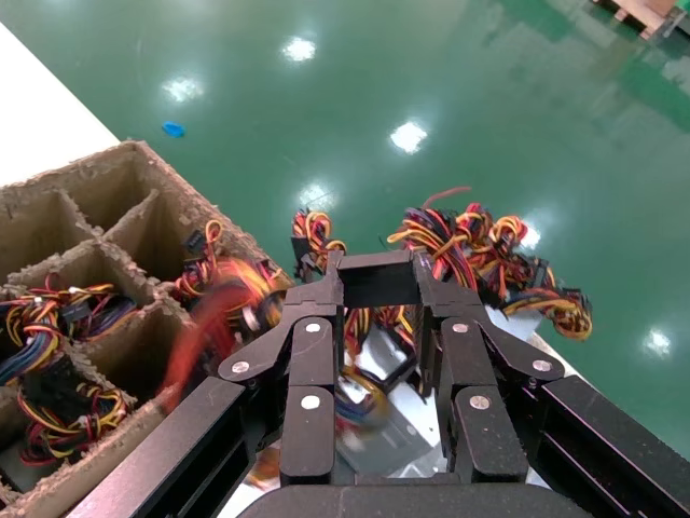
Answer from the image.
> closer one? the point at (453,147) / the point at (102,128)
a: the point at (453,147)
b: the point at (102,128)
b
> distance camera the point at (272,80)
a: 142 centimetres
b: 92 centimetres
c: 60 centimetres
d: 218 centimetres
d
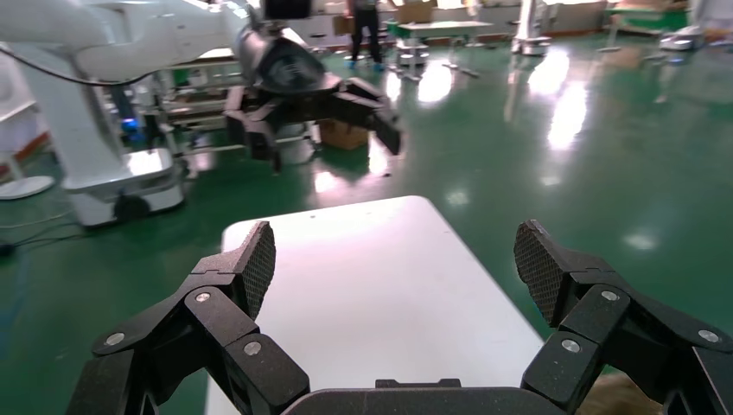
> closer one? the table at (372,285) / the point at (10,259)
a: the point at (10,259)
b: the table at (372,285)
b
> distance camera the point at (20,324)
a: 169 centimetres
b: 109 centimetres
c: 260 centimetres
a
